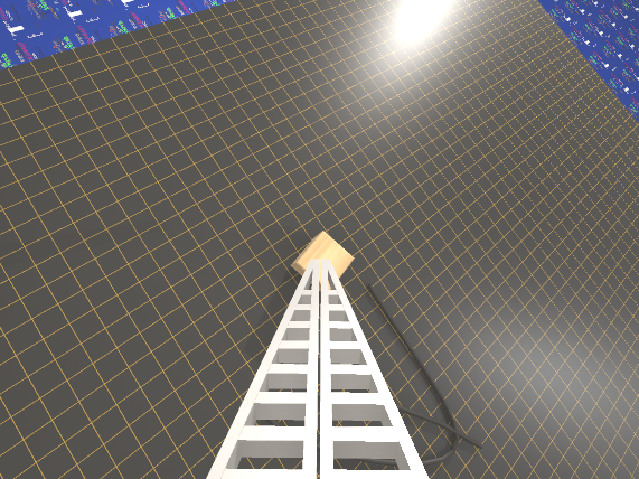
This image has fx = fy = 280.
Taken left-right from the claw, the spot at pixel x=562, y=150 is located 0.289 metres to the right.
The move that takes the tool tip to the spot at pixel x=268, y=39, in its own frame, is 0.053 metres to the left, 0.129 metres up and 0.193 metres forward.
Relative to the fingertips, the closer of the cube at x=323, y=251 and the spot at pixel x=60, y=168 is the cube at x=323, y=251.
